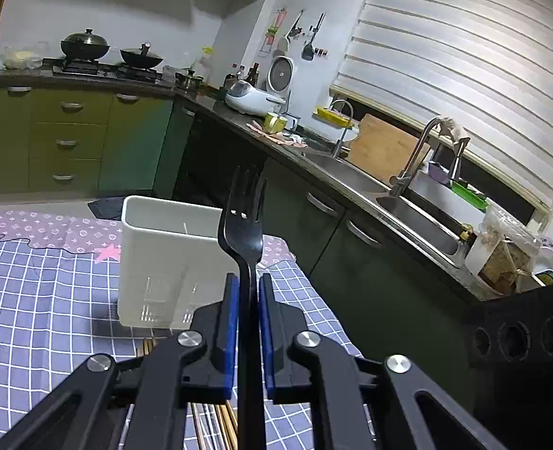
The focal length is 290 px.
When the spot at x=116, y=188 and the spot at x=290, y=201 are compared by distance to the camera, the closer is the spot at x=290, y=201.
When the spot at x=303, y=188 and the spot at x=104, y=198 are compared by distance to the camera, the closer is the spot at x=303, y=188.
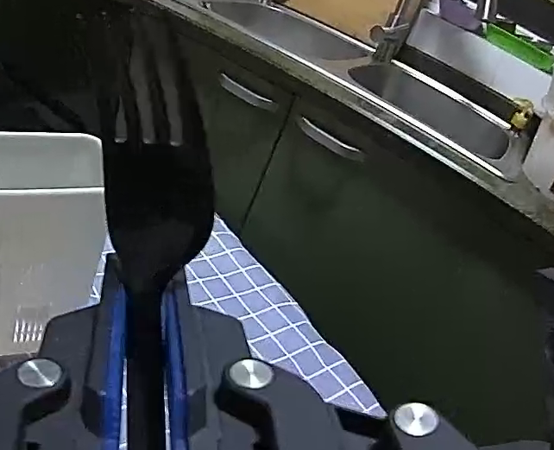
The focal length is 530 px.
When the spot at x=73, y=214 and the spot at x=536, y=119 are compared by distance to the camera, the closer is the spot at x=73, y=214.
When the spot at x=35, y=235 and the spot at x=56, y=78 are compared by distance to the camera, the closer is the spot at x=35, y=235.
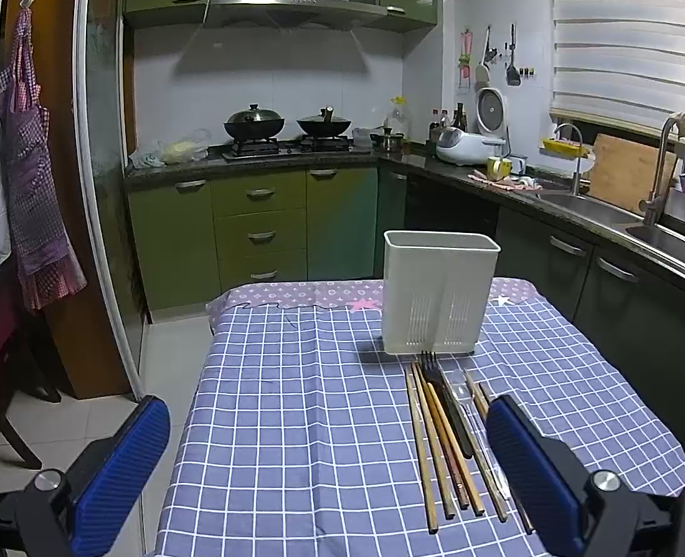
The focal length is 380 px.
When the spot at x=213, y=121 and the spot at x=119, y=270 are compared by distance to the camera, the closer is the spot at x=119, y=270.
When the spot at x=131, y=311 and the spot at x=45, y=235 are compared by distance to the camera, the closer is the spot at x=45, y=235.
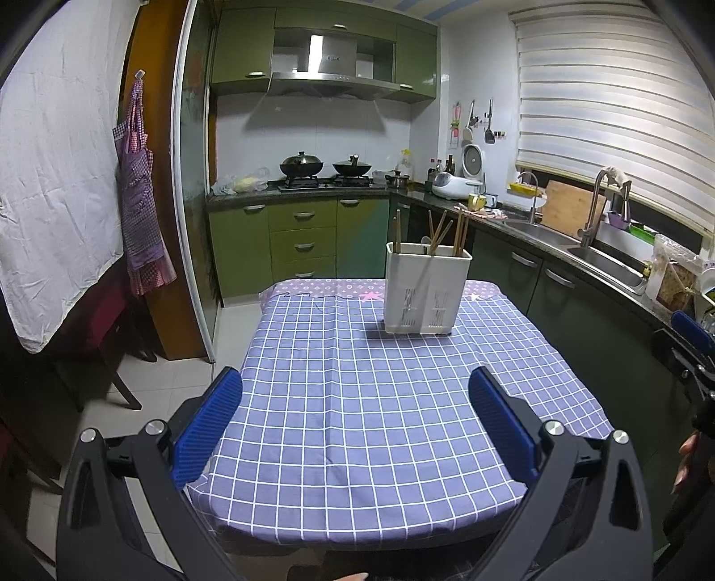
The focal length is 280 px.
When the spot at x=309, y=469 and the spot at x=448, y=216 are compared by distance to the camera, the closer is the spot at x=309, y=469.
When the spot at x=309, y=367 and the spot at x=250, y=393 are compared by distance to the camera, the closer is the spot at x=250, y=393.
